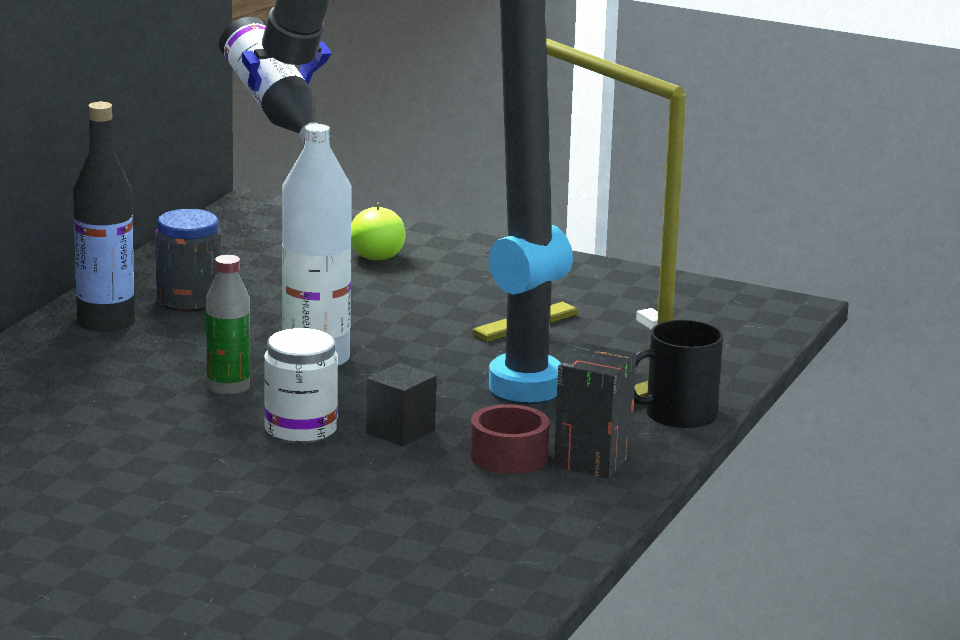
Input: The spot at <674, 424> to the mug @ <683, 373>, how far? [cm]
Output: Approximately 7 centimetres
Input: Which is farther away in this picture, the bottle @ <276, 77> or the spot at <85, 497>?
Output: The bottle @ <276, 77>
Input: Quick one: depth of the mug @ <683, 373>? [cm]
Output: Approximately 333 centimetres
Input: Find the depth of the spot at <511, 284>. [cm]
Output: Approximately 336 centimetres
Input: Tell me which of the spot at <261, 630> and the spot at <353, 247> sits nearer to the lens.
Output: The spot at <261, 630>
Input: Depth reading at the spot at <196, 369>? [cm]
Output: Approximately 347 centimetres
Input: What distance separates the spot at <353, 247> from the bottle @ <276, 77>? [cm]
Output: Approximately 34 centimetres
Input: What distance is the spot at <674, 424> from the camera at? [cm]
Output: Approximately 335 centimetres
